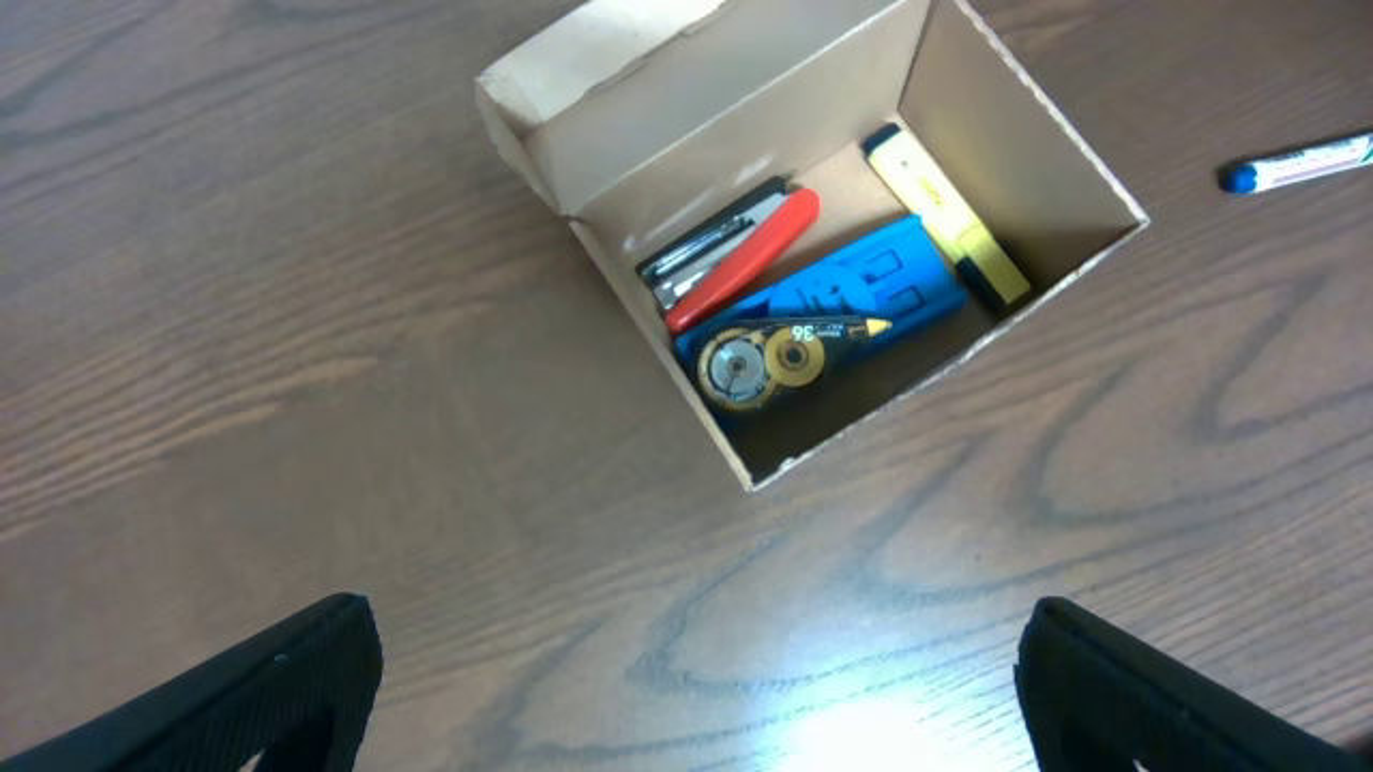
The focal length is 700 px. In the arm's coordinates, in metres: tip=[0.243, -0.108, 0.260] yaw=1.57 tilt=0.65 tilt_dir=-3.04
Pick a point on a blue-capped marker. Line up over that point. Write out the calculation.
Blue-capped marker: at (1256, 174)
Where the gripper would land: (730, 548)
Offset right in the image ≈ 0.269 m
Offset up in the image ≈ 0.188 m
Image right, in the arm's axes = (cos(yaw), sin(yaw)) = (cos(1.57), sin(1.57)) = (0.001, 1.000)
Image up, in the arm's axes = (-sin(yaw), cos(yaw)) = (-1.000, 0.001)
Move = offset right × image right + offset up × image up = 0.269 × (0.001, 1.000) + 0.188 × (-1.000, 0.001) = (-0.188, 0.269) m
Goal = tip + move = (0.243, -0.108) + (-0.188, 0.269) = (0.055, 0.161) m
Distance to move = √((-0.188)² + 0.269²) = 0.328 m
Already lined up (within 0.02 m)? 0.328 ≥ 0.02, so no
